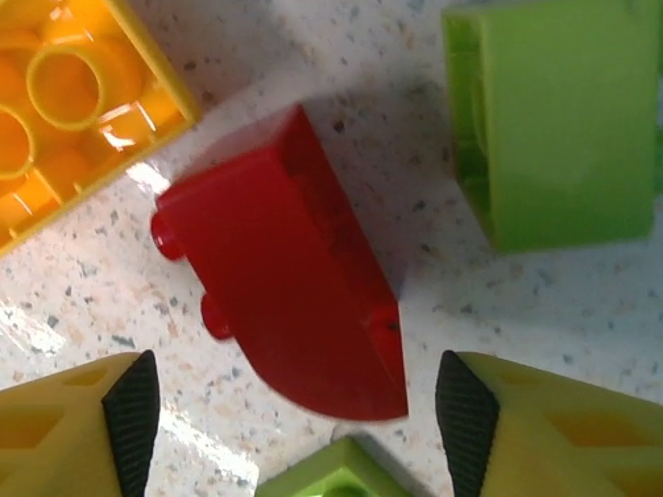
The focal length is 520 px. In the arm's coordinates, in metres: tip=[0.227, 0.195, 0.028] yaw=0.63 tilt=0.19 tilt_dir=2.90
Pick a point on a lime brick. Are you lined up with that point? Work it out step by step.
Lime brick: at (558, 123)
Where the gripper would land: (297, 377)
Error right in the image ≈ 0.034 m
Error up in the image ≈ 0.050 m
Image right, in the arm's axes = (cos(yaw), sin(yaw)) = (cos(0.63), sin(0.63)) = (0.808, 0.589)
Image up, in the arm's axes = (-sin(yaw), cos(yaw)) = (-0.589, 0.808)
Move = error right * image right + error up * image up = 0.034 * (0.808, 0.589) + 0.050 * (-0.589, 0.808) = (-0.002, 0.060) m
New position = tip + move = (0.227, 0.195) + (-0.002, 0.060) = (0.225, 0.255) m
Distance to move = sqrt((-0.002)^2 + 0.060^2) = 0.060 m
Lined up (within 0.02 m)? 0.060 >= 0.02, so no
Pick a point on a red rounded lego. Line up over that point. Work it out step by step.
Red rounded lego: at (288, 286)
Where the gripper would land: (297, 377)
Error right in the image ≈ 0.001 m
Error up in the image ≈ 0.025 m
Image right, in the arm's axes = (cos(yaw), sin(yaw)) = (cos(0.63), sin(0.63)) = (0.808, 0.589)
Image up, in the arm's axes = (-sin(yaw), cos(yaw)) = (-0.589, 0.808)
Move = error right * image right + error up * image up = 0.001 * (0.808, 0.589) + 0.025 * (-0.589, 0.808) = (-0.014, 0.021) m
New position = tip + move = (0.227, 0.195) + (-0.014, 0.021) = (0.213, 0.216) m
Distance to move = sqrt((-0.014)^2 + 0.021^2) = 0.025 m
Lined up already (within 0.02 m)? 0.025 >= 0.02, so no
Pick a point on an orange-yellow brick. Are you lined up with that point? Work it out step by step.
Orange-yellow brick: at (23, 168)
Where the gripper would land: (297, 377)
Error right in the image ≈ -0.045 m
Error up in the image ≈ 0.039 m
Image right, in the arm's axes = (cos(yaw), sin(yaw)) = (cos(0.63), sin(0.63)) = (0.808, 0.589)
Image up, in the arm's axes = (-sin(yaw), cos(yaw)) = (-0.589, 0.808)
Move = error right * image right + error up * image up = -0.045 * (0.808, 0.589) + 0.039 * (-0.589, 0.808) = (-0.059, 0.005) m
New position = tip + move = (0.227, 0.195) + (-0.059, 0.005) = (0.168, 0.200) m
Distance to move = sqrt((-0.059)^2 + 0.005^2) = 0.059 m
Lined up (within 0.02 m)? 0.059 >= 0.02, so no
